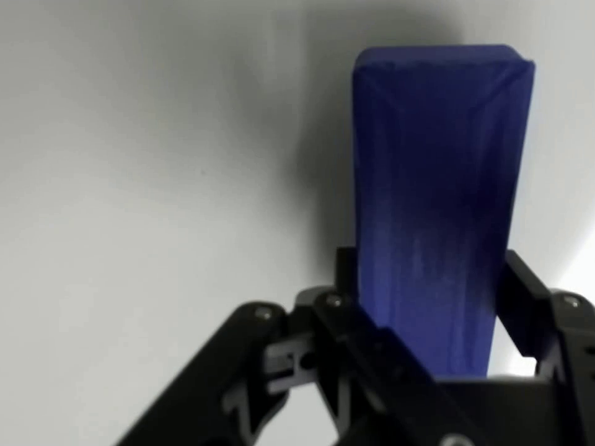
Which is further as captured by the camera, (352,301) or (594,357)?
(352,301)

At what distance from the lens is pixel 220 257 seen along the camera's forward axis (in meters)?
0.213

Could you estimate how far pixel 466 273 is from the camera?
0.481ft

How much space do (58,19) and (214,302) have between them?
0.132m

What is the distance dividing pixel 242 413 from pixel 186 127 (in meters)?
0.125

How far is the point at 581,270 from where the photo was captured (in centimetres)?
19.9

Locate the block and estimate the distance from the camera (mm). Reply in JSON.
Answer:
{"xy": [439, 186], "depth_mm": 136}

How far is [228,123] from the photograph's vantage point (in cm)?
18.7

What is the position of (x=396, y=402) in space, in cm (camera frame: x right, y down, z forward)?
(1.7, 3.1, 7.8)

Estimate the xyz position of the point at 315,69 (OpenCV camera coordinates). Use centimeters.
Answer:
(0.7, -5.9, 17.6)

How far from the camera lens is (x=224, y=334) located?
0.109 metres

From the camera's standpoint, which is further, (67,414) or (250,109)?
(67,414)

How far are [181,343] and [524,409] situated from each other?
184 mm

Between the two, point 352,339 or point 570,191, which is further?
point 570,191

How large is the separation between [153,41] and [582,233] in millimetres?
195

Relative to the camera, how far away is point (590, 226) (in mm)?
190

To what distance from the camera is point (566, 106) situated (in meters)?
0.168

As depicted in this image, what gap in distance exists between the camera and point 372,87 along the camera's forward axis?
128 millimetres
